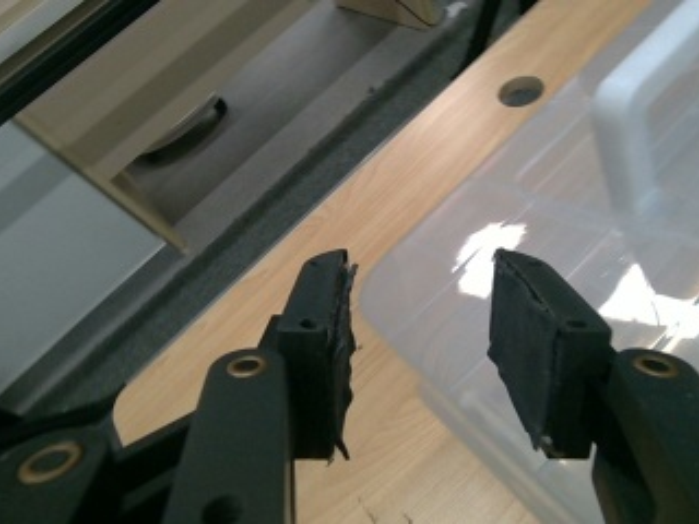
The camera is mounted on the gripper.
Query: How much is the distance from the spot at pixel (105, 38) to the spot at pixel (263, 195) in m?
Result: 0.74
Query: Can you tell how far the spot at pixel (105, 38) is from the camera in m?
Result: 0.87
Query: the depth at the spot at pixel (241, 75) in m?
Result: 2.05
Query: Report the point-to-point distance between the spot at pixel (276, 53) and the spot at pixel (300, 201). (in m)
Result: 0.91
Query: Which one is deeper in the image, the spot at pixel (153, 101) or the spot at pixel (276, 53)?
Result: spot at pixel (276, 53)
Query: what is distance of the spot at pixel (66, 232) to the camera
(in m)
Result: 1.32
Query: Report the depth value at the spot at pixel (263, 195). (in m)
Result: 1.56
